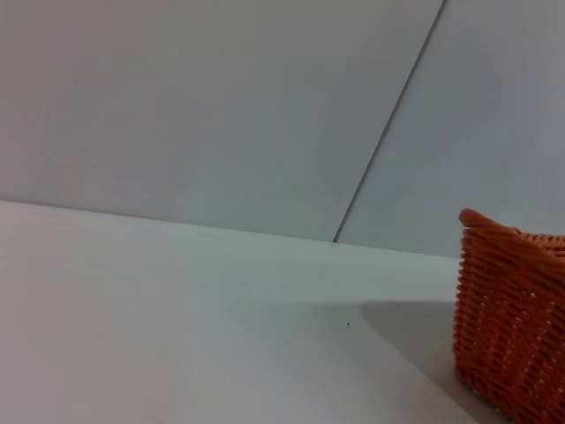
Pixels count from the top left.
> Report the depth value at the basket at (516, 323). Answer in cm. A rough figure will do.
31 cm.
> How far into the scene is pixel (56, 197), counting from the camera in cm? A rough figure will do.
That's 38 cm.
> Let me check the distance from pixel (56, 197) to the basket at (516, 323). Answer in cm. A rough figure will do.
Looks like 31 cm.
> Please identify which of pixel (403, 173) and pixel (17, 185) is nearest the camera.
Going with pixel (17, 185).
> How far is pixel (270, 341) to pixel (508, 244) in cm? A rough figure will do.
I'd say 14 cm.
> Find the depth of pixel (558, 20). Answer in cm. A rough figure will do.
Its depth is about 54 cm.
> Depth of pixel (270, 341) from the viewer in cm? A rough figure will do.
I'd estimate 31 cm.
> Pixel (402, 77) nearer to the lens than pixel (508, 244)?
No.
